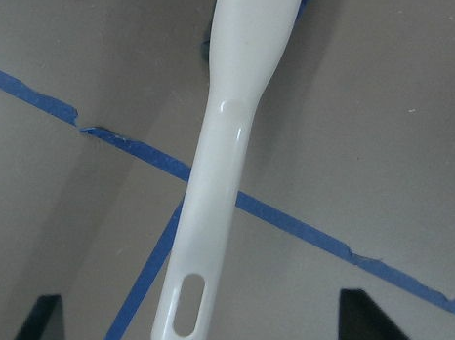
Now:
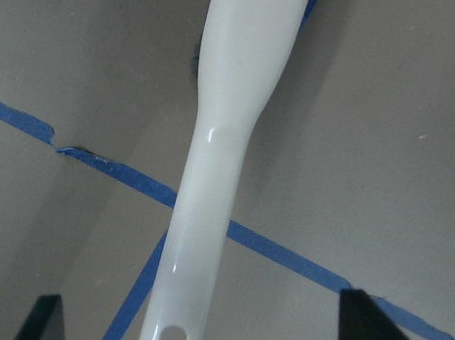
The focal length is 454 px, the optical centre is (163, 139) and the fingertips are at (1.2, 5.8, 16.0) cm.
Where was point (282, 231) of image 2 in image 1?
[285, 200]
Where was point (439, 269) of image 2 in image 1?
[431, 232]
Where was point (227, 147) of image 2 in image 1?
[236, 119]
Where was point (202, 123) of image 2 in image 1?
[214, 98]
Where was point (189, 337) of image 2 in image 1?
[207, 283]
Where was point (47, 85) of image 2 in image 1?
[71, 71]
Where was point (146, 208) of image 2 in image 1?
[162, 182]
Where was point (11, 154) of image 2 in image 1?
[38, 134]
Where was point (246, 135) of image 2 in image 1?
[253, 109]
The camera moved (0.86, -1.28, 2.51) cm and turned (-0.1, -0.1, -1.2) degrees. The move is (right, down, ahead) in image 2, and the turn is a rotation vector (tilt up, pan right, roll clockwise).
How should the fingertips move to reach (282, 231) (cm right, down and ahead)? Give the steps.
Match in image 1: (285, 200)
Lens distortion: small
Corrected for the turn = (285, 200) rotated by (0.1, 0.1, 1.2) degrees = (285, 202)
Disparity in y = 202 - 231 = -29 px
Pixels from centre = 202 - 139 = 63 px
Depth = (focal length * move down - pixels from centre * move ahead) / disparity = (454 * (-1.28) - 63 * 2.51) / (-29) = (-581.12 - 158.13) / (-29) = -739.25 / (-29) = 25.5 cm
Right of the camera = (x - centre x) * depth / focal length = (282 - 163) * 25.5 / 454 = 6.7 cm
Down from the camera = (y - centre y) * depth / focal length = (231 - 139) * 25.5 / 454 = 5.2 cm
From the fingertips = (right, down, depth) - fingertips = (6.7, 5.2, 25.5) - (1.2, 5.8, 16.0) = (5.5, -0.6, 9.5) cm
Is that point where the fingertips would close? no
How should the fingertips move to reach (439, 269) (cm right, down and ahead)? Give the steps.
Match in image 1: (431, 232)
Lens distortion: small
Corrected for the turn = (431, 232) rotated by (0.1, 0.1, 1.2) degrees = (430, 237)
Disparity in y = 237 - 269 = -32 px
Pixels from centre = 237 - 139 = 98 px
Depth = (focal length * move down - pixels from centre * move ahead) / disparity = (454 * (-1.28) - 98 * 2.51) / (-32) = (-581.12 - 245.98) / (-32) = -827.1 / (-32) = 25.8 cm
Right of the camera = (x - centre x) * depth / focal length = (439 - 163) * 25.8 / 454 = 15.7 cm
Down from the camera = (y - centre y) * depth / focal length = (269 - 139) * 25.8 / 454 = 7.4 cm
From the fingertips = (right, down, depth) - fingertips = (15.7, 7.4, 25.8) - (1.2, 5.8, 16.0) = (14.5, 1.6, 9.8) cm
Is that point where the fingertips would close? no
